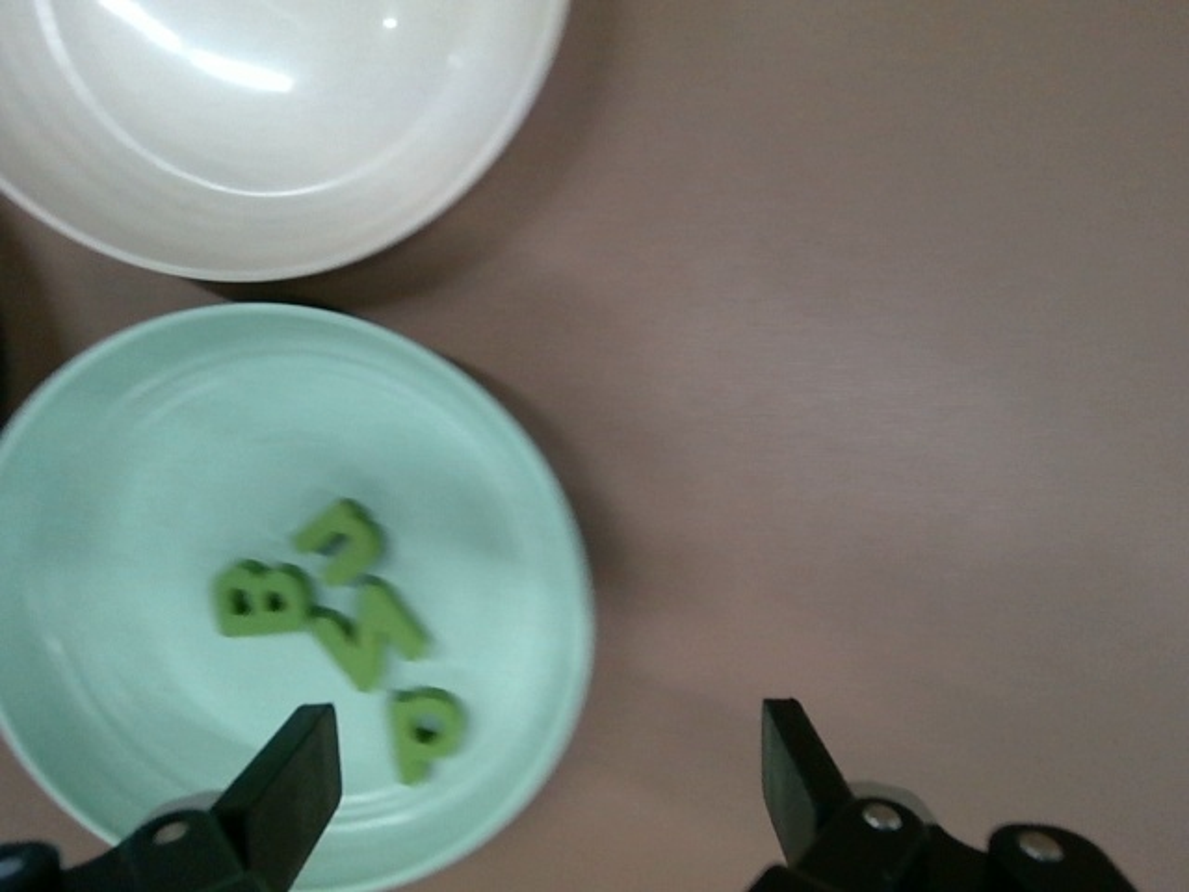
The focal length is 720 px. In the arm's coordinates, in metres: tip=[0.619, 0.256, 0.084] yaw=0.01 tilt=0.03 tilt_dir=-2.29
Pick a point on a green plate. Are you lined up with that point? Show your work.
Green plate: pixel (175, 456)
Where the gripper would land: (567, 600)
Offset right in the picture ≈ -0.133 m
Offset up in the picture ≈ 0.047 m
Picture right, in the arm's axes = (cos(yaw), sin(yaw)) = (cos(0.01), sin(0.01)) = (1.000, 0.010)
Picture up, in the arm's axes = (-sin(yaw), cos(yaw)) = (-0.010, 1.000)
Move = offset right * picture right + offset up * picture up = -0.133 * (1.000, 0.010) + 0.047 * (-0.010, 1.000) = (-0.133, 0.046) m
Target = tip + move = (0.619, 0.256) + (-0.133, 0.046) = (0.486, 0.302) m
Distance to move = sqrt((-0.133)^2 + 0.046^2) = 0.141 m
Lined up (within 0.02 m)? 0.141 >= 0.02, so no
